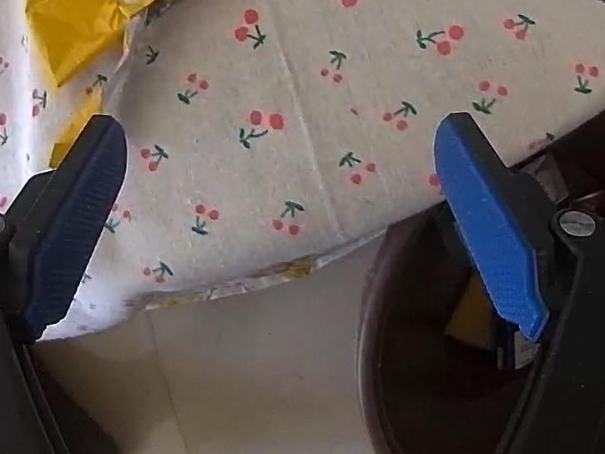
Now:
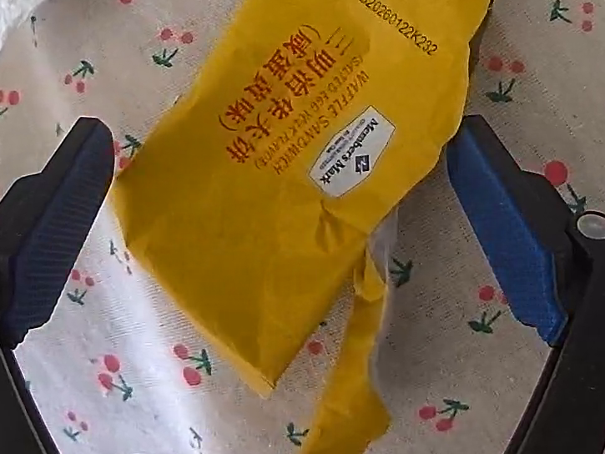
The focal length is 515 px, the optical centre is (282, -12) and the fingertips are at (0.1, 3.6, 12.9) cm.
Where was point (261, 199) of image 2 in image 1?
[95, 0]
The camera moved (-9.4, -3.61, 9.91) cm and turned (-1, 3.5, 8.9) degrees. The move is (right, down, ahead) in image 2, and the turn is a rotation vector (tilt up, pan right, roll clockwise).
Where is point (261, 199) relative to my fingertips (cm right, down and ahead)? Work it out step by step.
Match in image 1: (95, 0)
Lens distortion: too large to triangulate
Depth ≈ 11.3 cm
Right of the camera ≈ -0.5 cm
Down from the camera ≈ 4.9 cm
Offset = (right, down, depth) - fingertips = (-0.5, 4.9, 11.3) - (0.1, 3.6, 12.9) = (-0.6, 1.3, -1.6) cm
Is that point where the fingertips would close? yes
